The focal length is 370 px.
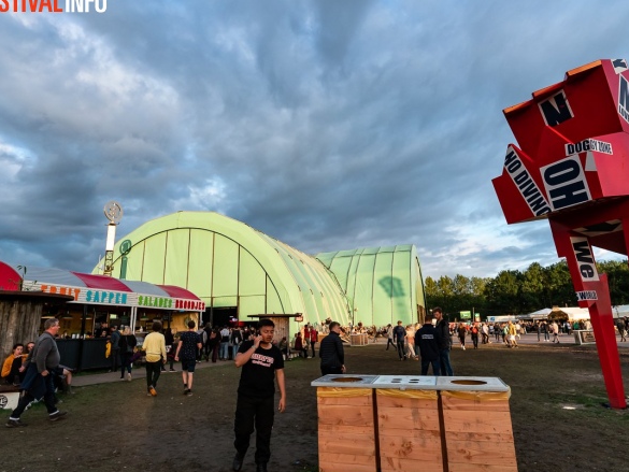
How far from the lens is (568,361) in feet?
54.4

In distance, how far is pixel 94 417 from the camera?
8006mm

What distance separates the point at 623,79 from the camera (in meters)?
8.28

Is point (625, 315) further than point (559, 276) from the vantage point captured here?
No

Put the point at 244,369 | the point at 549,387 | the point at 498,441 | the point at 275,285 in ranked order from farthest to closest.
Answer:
the point at 275,285 → the point at 549,387 → the point at 244,369 → the point at 498,441

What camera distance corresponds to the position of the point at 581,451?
17.7 ft

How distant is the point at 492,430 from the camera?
3.89 metres

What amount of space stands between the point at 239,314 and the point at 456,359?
52.3ft

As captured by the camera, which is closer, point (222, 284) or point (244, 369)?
point (244, 369)

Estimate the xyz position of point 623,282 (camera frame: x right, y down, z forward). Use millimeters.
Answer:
(53532, 8131, 62898)

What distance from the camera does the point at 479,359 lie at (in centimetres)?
1807

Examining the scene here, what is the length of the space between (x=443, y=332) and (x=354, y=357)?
10.8m

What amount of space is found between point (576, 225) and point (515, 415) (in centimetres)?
445

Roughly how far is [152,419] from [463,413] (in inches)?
259

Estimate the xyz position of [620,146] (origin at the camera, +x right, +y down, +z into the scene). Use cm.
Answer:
(640, -185, 760)

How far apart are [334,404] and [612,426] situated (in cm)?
573

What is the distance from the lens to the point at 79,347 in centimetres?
1498

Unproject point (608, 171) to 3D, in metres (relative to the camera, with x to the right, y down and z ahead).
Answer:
(5.90, -1.28, 7.33)

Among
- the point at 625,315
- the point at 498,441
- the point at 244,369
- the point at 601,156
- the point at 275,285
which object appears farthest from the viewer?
the point at 625,315

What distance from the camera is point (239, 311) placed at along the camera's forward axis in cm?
2790

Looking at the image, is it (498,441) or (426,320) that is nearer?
(498,441)

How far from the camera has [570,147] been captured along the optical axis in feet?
25.0

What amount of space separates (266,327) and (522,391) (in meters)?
8.37
